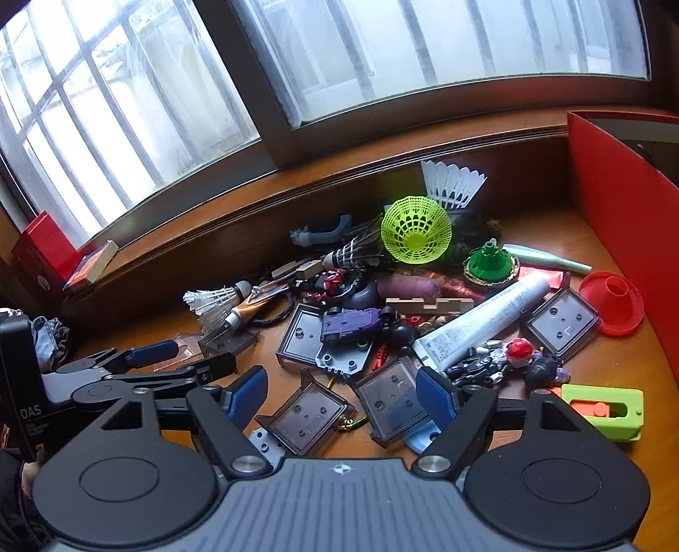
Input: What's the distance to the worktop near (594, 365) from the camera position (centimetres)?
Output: Looks like 18.3 centimetres.
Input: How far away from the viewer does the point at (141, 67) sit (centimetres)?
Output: Approximately 39.3 centimetres.
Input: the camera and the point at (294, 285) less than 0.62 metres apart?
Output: yes
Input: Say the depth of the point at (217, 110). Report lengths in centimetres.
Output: That's 47.9 centimetres.
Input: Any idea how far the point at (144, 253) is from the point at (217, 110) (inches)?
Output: It's about 11.5 inches.
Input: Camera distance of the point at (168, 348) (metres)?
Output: 0.269 metres or so.
